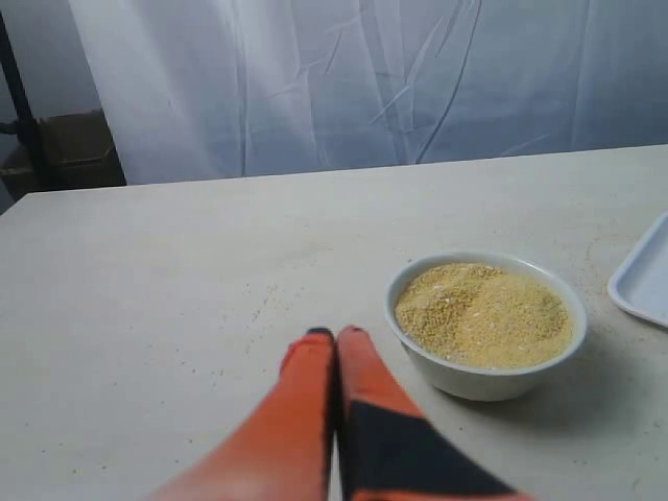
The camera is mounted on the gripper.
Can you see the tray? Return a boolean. true
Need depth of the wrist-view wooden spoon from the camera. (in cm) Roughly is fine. not visible
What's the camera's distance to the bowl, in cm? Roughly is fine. roughly 29 cm
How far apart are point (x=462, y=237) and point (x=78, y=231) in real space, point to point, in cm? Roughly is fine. roughly 44 cm
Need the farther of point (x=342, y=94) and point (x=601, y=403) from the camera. point (x=342, y=94)
